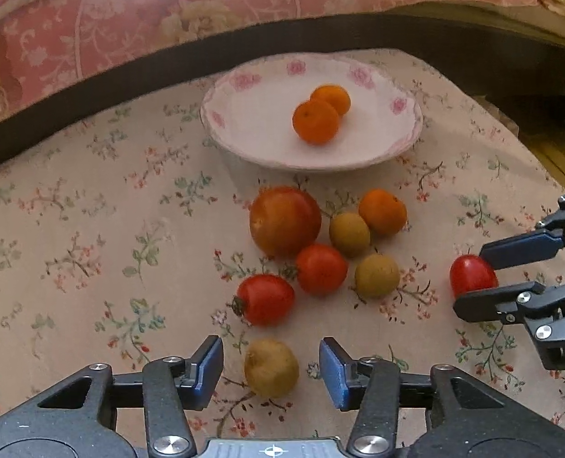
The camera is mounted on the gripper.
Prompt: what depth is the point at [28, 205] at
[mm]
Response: Estimated at 251 mm.

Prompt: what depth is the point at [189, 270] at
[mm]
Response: Estimated at 209 mm.

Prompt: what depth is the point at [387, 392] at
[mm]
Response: Estimated at 80 mm.

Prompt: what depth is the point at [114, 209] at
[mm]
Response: Estimated at 243 mm.

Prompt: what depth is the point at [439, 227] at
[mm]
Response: Estimated at 227 mm.

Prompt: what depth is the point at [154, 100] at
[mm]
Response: Estimated at 337 mm.

